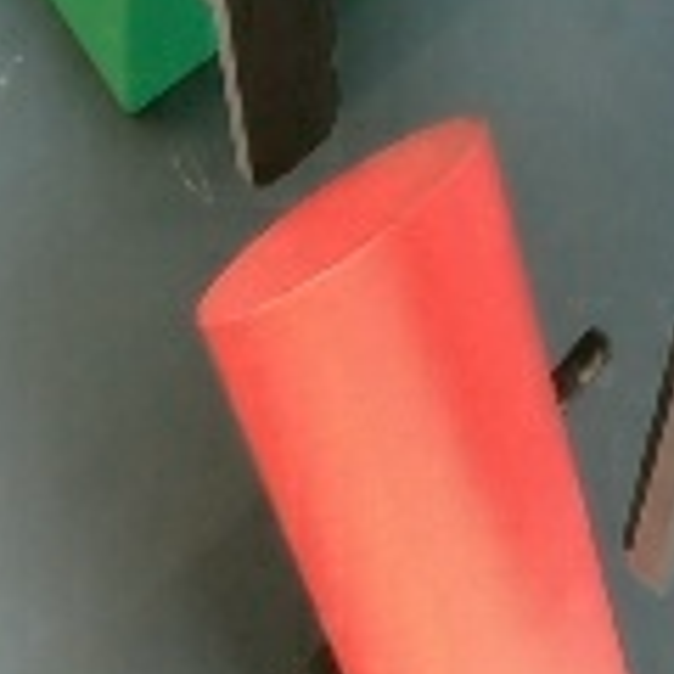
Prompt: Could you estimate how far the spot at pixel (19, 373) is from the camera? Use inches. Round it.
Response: 9

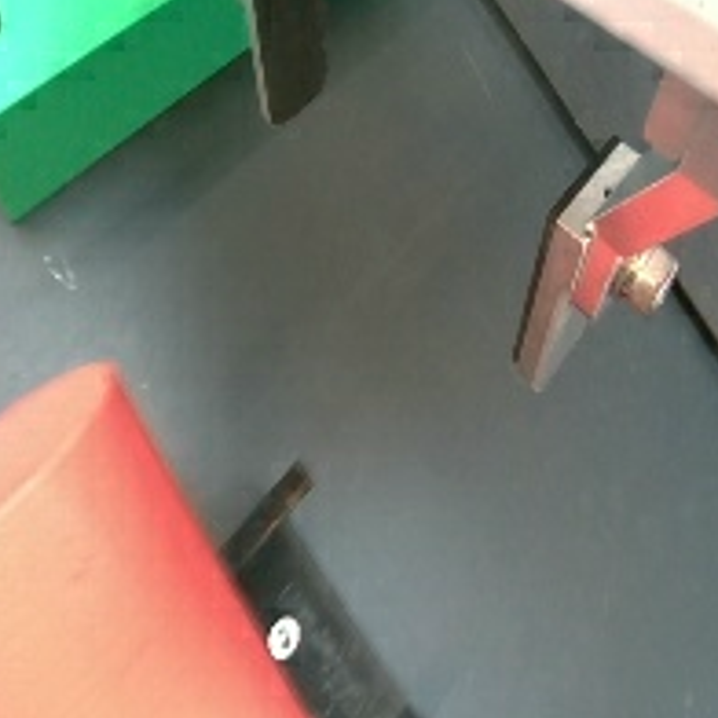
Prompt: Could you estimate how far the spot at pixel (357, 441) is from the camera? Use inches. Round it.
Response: 9

